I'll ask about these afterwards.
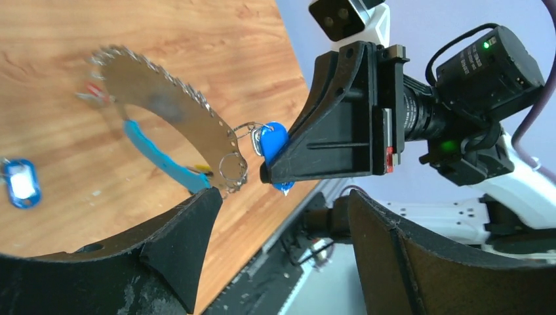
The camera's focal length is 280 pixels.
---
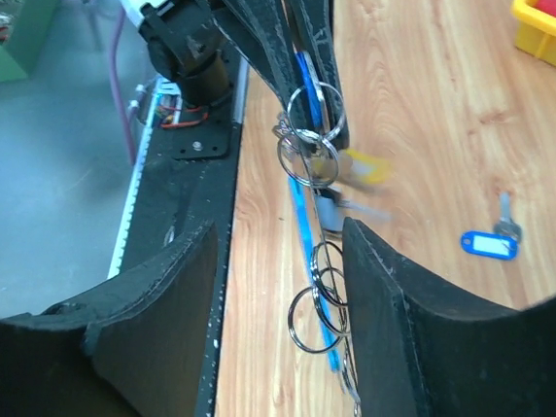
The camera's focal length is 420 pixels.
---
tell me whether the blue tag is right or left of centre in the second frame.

right

